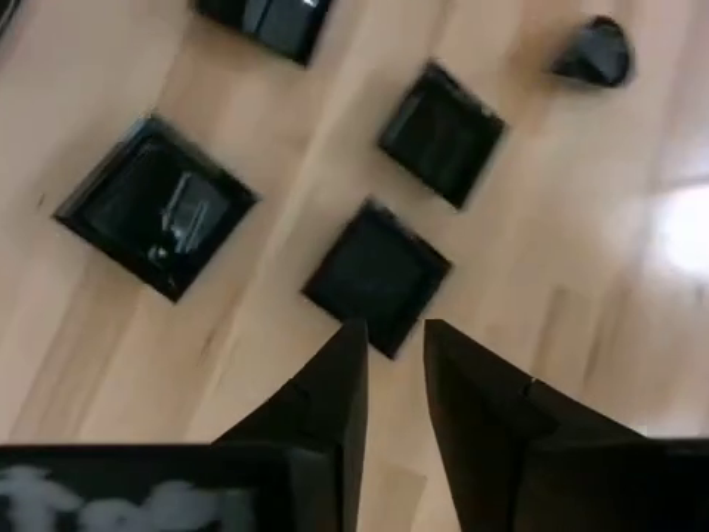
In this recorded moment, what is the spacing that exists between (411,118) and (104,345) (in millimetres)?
189

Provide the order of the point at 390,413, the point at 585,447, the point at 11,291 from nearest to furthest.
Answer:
the point at 585,447
the point at 11,291
the point at 390,413

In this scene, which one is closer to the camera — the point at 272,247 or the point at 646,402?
the point at 272,247

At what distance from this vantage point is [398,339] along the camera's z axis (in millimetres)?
256

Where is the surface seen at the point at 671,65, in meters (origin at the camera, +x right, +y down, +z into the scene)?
(0.231, -0.146, 0.344)

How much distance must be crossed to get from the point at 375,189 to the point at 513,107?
0.109 m

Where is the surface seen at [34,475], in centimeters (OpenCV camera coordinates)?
(-2.2, 1.5, 3.4)

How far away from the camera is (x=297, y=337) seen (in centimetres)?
24.7

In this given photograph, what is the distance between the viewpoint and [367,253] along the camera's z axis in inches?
9.99

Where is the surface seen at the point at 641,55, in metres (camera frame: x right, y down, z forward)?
(0.203, -0.149, 0.334)

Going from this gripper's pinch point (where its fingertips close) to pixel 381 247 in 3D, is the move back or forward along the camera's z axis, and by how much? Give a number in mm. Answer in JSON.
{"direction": "forward", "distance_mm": 147}

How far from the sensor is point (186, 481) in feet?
0.111

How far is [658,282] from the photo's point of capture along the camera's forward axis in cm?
33.2

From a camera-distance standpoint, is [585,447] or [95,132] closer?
[585,447]

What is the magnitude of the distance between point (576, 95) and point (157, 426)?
0.316 m

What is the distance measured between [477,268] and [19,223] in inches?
9.12

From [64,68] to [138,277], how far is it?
0.100 meters

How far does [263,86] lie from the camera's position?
246 millimetres

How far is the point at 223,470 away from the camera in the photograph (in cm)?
3.4

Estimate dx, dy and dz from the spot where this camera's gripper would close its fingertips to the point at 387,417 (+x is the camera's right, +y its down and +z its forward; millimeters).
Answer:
(6, 64, 153)

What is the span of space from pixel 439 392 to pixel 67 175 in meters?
0.200

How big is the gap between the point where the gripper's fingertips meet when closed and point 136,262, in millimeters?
155

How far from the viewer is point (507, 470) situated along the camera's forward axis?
0.216 feet

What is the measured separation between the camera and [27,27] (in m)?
0.212

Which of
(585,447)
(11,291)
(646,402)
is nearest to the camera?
(585,447)

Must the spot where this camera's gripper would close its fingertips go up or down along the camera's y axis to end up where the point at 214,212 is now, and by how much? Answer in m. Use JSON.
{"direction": "up", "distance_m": 0.044}

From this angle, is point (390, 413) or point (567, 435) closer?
point (567, 435)
